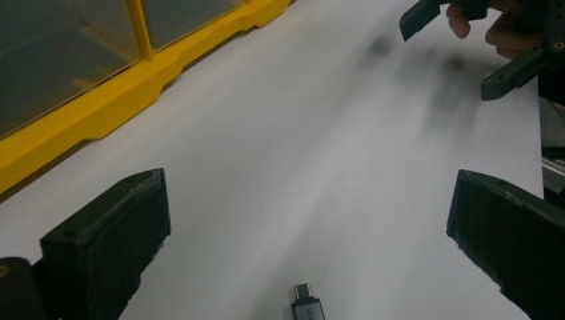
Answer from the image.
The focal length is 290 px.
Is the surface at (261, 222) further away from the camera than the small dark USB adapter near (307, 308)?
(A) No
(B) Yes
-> B
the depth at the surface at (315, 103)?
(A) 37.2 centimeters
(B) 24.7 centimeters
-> B
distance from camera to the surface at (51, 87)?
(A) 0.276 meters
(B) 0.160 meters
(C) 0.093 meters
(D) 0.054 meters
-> B
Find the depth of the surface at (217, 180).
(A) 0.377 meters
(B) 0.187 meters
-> B
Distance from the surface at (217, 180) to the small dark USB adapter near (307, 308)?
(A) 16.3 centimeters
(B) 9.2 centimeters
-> B
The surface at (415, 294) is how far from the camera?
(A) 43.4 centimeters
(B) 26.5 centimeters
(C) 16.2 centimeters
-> C
